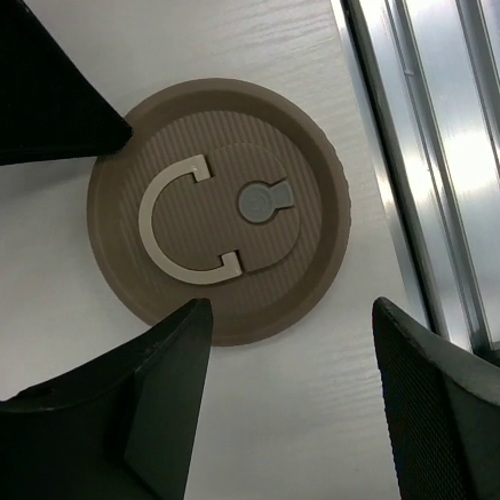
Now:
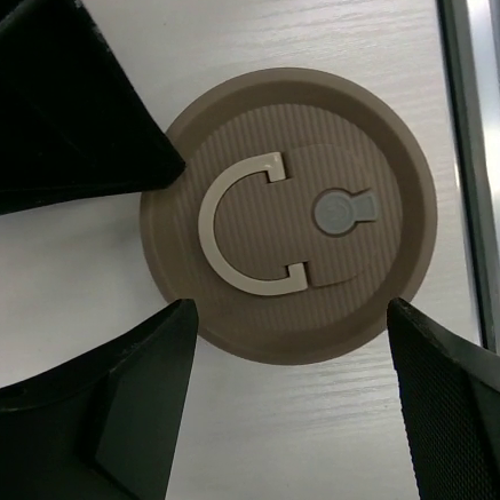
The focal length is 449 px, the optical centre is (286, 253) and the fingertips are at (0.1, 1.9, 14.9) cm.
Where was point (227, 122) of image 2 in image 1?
[156, 133]
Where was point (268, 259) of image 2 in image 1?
[203, 251]
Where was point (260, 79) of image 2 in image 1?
[183, 90]
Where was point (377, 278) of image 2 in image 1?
[304, 258]
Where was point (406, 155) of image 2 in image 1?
[314, 144]
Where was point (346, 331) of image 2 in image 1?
[281, 309]
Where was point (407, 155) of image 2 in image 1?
[315, 144]
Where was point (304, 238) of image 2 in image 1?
[232, 229]
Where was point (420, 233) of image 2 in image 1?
[336, 214]
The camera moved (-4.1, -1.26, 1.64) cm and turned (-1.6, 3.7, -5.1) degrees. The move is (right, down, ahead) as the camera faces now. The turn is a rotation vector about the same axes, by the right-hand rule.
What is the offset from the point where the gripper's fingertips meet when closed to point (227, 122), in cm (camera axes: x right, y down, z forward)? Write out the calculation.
Match in image 1: (156, 133)
Lens distortion: small
Without the rotation = (156, 133) rotated by (1.6, -3.7, 5.1) degrees = (135, 104)
Shift in x = 135 - 227 = -92 px
Pixels from centre = 135 - 286 = -151 px
Depth = (focal length × move right - pixels from centre × move ahead) / shift = (449 × (-4.1) - (-151) × 1.64) / (-92) = (-1840.9 - (-247.64)) / (-92) = -1593.26 / (-92) = 17.3 cm
Right of the camera = (x - centre x) × depth / focal length = (227 - 286) × 17.3 / 449 = -2.3 cm
Down from the camera = (y - centre y) × depth / focal length = (122 - 253) × 17.3 / 449 = -5.0 cm
Offset = (right, down, depth) - fingertips = (-2.3, -5.0, 17.3) - (0.1, 1.9, 14.9) = (-2.4, -6.9, 2.4) cm
Between the fingers? no
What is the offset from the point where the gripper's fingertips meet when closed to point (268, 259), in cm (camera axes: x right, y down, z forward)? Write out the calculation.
Match in image 1: (203, 251)
Lens distortion: small
Without the rotation = (203, 251) rotated by (1.6, -3.7, 5.1) degrees = (174, 230)
Shift in x = 174 - 268 = -94 px
Pixels from centre = 174 - 286 = -112 px
Depth = (focal length × move right - pixels from centre × move ahead) / shift = (449 × (-4.1) - (-112) × 1.64) / (-94) = (-1840.9 - (-183.68)) / (-94) = -1657.22 / (-94) = 17.6 cm
Right of the camera = (x - centre x) × depth / focal length = (268 - 286) × 17.6 / 449 = -0.7 cm
Down from the camera = (y - centre y) × depth / focal length = (259 - 253) × 17.6 / 449 = 0.2 cm
Offset = (right, down, depth) - fingertips = (-0.7, 0.2, 17.6) - (0.1, 1.9, 14.9) = (-0.8, -1.7, 2.7) cm
Between the fingers? no
